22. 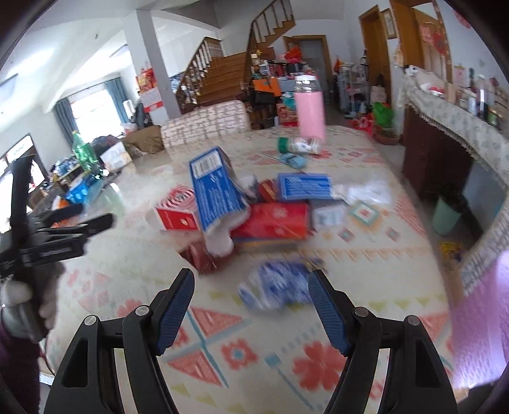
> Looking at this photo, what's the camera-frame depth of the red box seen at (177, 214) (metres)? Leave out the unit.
0.292
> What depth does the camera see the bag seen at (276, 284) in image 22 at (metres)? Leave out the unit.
0.180
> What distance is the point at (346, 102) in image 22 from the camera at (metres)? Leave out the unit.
2.958
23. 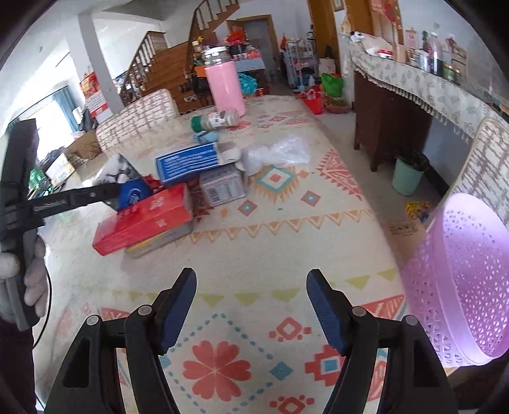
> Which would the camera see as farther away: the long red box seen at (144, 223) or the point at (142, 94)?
point at (142, 94)
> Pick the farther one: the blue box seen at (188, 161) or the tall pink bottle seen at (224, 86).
tall pink bottle
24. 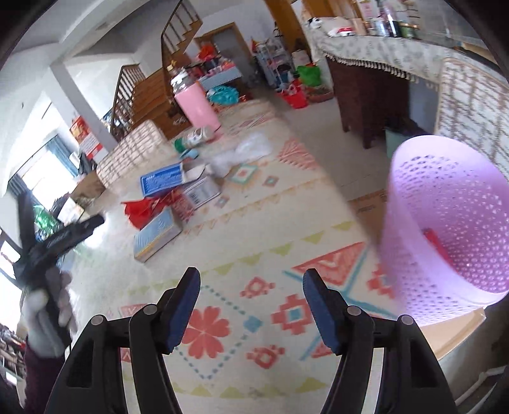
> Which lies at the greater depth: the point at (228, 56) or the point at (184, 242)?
point at (228, 56)
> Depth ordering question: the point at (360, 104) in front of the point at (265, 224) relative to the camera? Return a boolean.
false
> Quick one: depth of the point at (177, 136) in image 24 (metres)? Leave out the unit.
0.643
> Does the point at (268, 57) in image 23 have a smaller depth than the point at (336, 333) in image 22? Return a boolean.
false
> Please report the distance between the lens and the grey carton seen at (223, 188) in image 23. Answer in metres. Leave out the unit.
0.215
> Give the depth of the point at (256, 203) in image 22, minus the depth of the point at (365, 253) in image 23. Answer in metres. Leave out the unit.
0.108
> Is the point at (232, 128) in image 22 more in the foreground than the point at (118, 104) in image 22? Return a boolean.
true
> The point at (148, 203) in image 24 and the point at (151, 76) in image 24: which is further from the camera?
point at (151, 76) in image 24
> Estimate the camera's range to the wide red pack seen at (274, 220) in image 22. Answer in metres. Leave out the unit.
0.232
